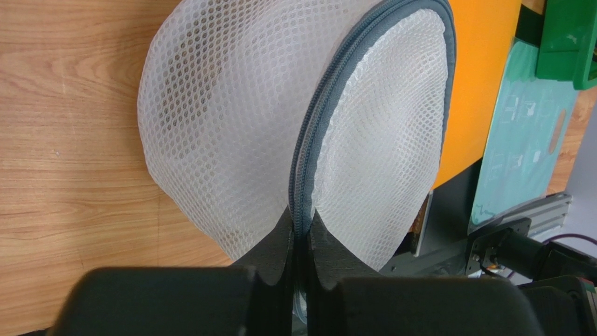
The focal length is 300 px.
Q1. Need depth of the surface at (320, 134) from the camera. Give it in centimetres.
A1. ~11.4 cm.

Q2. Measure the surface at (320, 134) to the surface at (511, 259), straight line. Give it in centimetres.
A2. ~52.7 cm.

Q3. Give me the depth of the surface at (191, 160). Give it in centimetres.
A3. ~15.6 cm.

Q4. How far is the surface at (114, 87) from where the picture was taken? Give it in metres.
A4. ~0.184 m.

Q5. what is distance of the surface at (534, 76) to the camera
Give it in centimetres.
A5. ~43.4 cm.

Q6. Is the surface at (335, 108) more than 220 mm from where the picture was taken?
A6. No.

